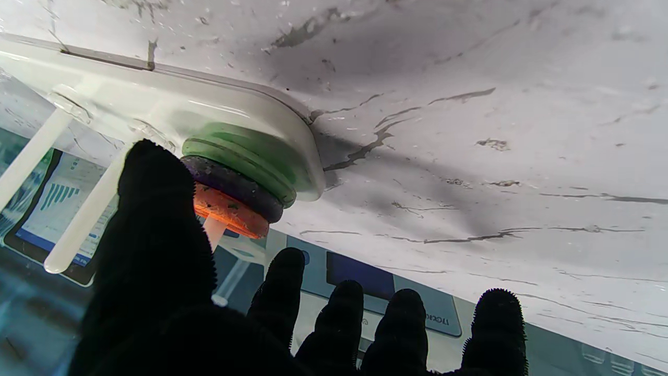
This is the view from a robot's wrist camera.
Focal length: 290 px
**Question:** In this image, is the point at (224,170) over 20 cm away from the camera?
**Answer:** nope

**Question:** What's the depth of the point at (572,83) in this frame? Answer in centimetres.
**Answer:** 6.0 cm

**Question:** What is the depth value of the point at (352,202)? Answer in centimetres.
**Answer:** 17.7 cm

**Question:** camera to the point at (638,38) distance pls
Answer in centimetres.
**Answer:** 4.9 cm

